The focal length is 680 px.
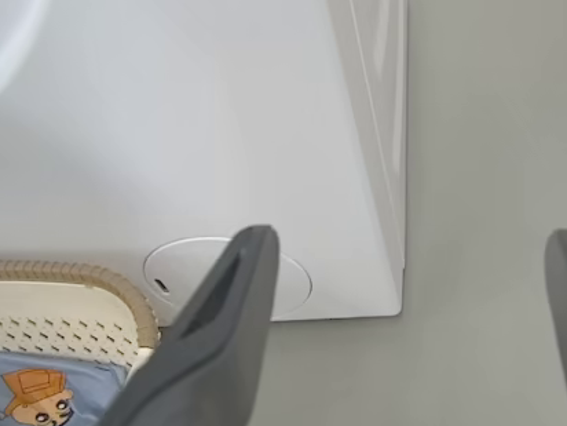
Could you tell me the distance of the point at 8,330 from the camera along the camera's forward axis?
0.48m

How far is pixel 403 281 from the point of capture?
506mm

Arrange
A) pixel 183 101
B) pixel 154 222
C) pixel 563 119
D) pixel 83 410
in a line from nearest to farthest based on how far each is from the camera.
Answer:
1. pixel 183 101
2. pixel 154 222
3. pixel 83 410
4. pixel 563 119

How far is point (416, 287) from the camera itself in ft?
1.64

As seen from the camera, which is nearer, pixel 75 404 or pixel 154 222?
pixel 154 222

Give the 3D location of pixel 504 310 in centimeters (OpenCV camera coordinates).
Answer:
(15.5, 7.0, 47.2)

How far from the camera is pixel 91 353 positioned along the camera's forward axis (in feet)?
1.58

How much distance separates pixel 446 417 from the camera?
443mm

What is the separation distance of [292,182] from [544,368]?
0.717ft

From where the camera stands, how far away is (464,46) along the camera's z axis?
638 mm

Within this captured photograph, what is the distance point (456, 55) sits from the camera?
0.63 m

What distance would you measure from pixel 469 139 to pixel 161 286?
280 mm

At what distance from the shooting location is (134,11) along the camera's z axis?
0.28 metres

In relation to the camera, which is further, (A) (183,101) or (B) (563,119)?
(B) (563,119)

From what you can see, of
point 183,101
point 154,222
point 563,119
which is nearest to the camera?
point 183,101

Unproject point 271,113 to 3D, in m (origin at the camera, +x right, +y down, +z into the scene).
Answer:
(-0.006, -0.047, 0.322)

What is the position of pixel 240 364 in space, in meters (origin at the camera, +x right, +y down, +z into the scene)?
(-0.005, 0.018, 0.085)

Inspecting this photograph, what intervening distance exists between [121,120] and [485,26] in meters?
0.44

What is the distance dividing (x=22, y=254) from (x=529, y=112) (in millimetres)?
408

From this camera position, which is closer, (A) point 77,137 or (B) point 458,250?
(A) point 77,137

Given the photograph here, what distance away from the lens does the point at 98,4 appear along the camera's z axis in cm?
28.1

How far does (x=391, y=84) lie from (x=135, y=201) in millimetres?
185

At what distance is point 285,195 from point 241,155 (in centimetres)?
3.8
